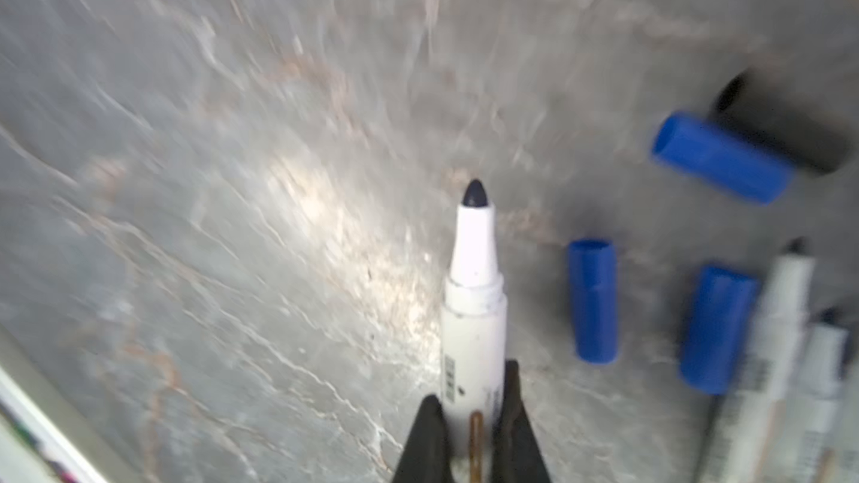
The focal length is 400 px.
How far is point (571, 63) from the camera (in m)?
0.127
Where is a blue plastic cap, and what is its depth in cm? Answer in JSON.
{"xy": [725, 293], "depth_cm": 11.7}
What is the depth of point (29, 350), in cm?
16.1
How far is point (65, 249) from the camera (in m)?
0.155
